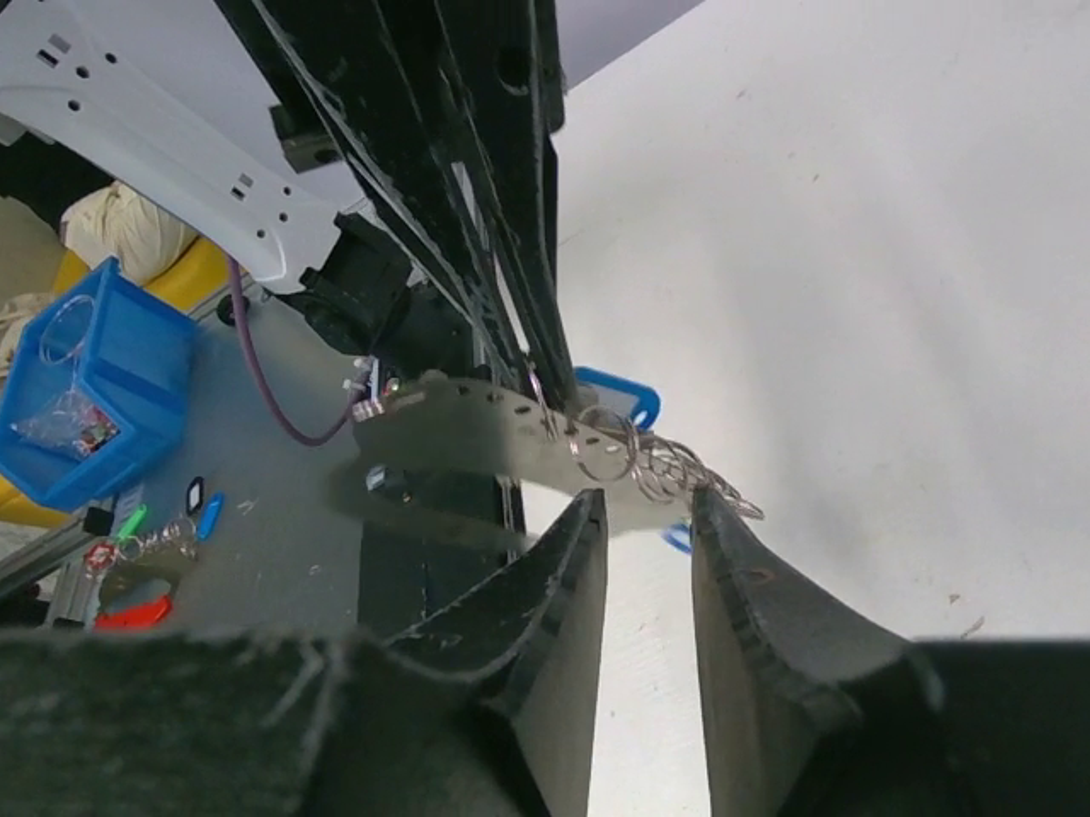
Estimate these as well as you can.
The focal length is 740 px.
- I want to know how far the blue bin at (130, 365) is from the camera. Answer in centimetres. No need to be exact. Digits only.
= 78
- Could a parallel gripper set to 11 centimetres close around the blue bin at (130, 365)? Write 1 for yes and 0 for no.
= 0
